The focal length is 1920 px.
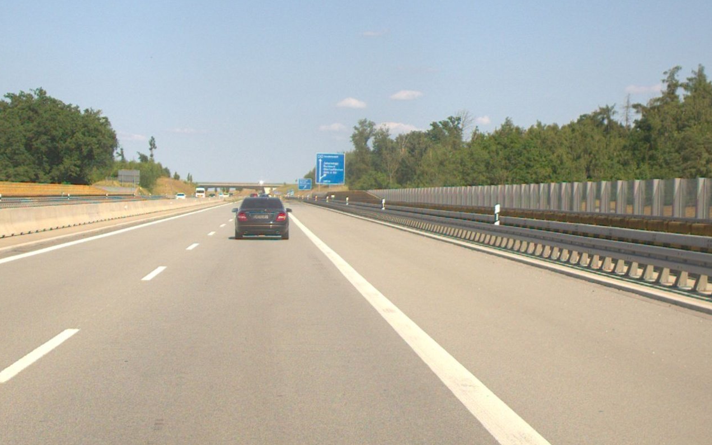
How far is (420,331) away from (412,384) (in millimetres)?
5616

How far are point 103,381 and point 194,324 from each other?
6540 millimetres

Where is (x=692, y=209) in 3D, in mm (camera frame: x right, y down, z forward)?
(6331, -244, 36331)

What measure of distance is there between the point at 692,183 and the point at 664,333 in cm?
1593

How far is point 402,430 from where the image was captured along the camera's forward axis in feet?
40.8

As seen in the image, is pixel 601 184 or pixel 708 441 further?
pixel 601 184

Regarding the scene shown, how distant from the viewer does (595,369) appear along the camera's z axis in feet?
54.1

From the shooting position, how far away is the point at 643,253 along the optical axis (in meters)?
33.0

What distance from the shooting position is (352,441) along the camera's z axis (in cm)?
1194

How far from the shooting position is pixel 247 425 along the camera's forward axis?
12580mm

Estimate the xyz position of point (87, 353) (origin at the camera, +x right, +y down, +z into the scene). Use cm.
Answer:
(-254, 123, 1805)

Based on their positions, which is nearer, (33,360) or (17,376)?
(17,376)

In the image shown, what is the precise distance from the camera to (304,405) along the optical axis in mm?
13881

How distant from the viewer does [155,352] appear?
1813 cm

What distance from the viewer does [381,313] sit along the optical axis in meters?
23.9

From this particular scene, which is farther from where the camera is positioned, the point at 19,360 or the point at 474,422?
the point at 19,360

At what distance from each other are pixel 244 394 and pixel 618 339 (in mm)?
6324

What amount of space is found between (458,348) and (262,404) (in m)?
5.10

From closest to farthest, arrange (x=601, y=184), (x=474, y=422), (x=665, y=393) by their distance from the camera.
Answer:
(x=474, y=422)
(x=665, y=393)
(x=601, y=184)

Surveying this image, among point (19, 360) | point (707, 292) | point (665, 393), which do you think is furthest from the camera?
point (707, 292)

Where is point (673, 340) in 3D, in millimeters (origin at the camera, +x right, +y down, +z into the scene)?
(3241, 1192, 19743)

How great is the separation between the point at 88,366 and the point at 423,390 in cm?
336

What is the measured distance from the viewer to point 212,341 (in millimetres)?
19331
